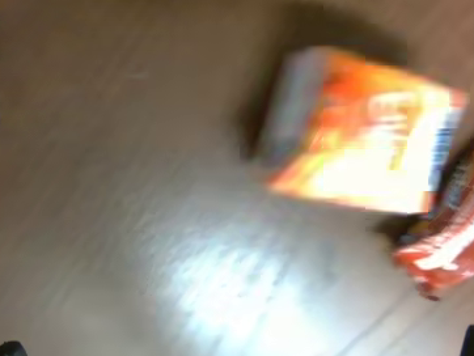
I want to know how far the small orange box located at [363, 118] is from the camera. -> 15.5 cm
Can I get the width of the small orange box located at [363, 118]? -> 7.3 cm
